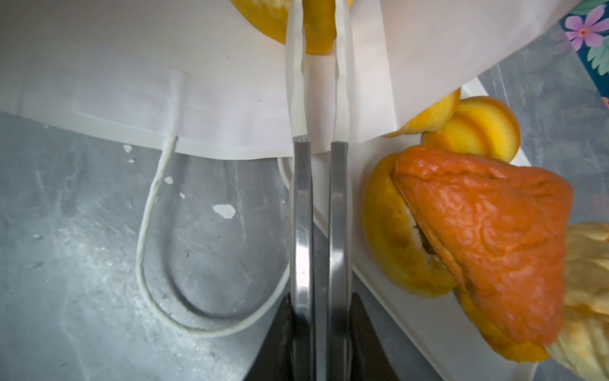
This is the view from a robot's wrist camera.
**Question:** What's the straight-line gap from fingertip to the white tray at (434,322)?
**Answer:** roughly 14.3 cm

